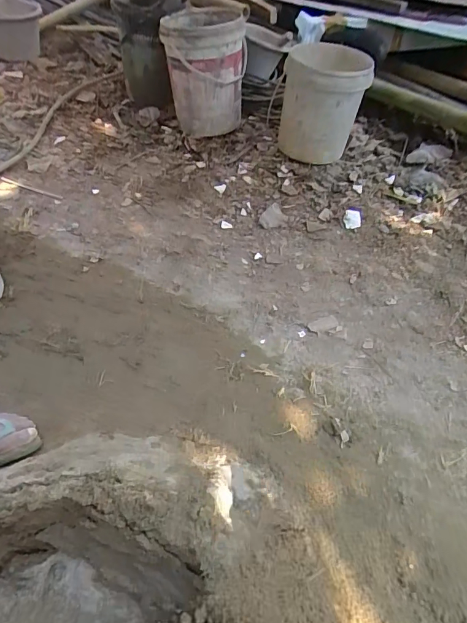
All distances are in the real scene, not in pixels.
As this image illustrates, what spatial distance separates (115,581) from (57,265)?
3.124ft

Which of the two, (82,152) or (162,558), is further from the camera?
(82,152)

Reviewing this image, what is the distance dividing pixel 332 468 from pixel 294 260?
68.7cm

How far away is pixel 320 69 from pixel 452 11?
2.134 feet

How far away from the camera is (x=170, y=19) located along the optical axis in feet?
5.465

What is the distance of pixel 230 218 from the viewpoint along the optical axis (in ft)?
4.933

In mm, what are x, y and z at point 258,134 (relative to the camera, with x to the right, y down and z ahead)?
(104, -754, 1829)

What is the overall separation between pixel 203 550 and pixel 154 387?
488 mm

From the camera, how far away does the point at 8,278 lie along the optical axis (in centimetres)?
124.7

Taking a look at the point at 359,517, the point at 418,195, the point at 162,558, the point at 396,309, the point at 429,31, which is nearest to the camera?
the point at 162,558

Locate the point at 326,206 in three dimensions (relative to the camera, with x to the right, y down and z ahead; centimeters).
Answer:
(33.3, -37.5, 153.2)

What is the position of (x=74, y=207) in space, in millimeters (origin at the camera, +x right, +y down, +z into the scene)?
(-579, -378, 1526)

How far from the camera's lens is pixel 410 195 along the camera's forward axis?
1.570 m

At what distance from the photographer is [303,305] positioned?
120.4cm

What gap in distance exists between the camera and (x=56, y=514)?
1.948 ft

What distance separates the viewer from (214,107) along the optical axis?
1.754 m

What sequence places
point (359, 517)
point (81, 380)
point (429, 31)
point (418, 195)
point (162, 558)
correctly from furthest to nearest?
point (429, 31) → point (418, 195) → point (81, 380) → point (359, 517) → point (162, 558)

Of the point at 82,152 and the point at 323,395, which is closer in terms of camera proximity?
the point at 323,395

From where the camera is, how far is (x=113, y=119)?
80.09 inches

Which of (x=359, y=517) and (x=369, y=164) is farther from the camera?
(x=369, y=164)

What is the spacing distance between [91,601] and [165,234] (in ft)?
3.406

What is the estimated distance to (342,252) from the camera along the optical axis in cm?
139.4

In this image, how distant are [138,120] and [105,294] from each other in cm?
112.0
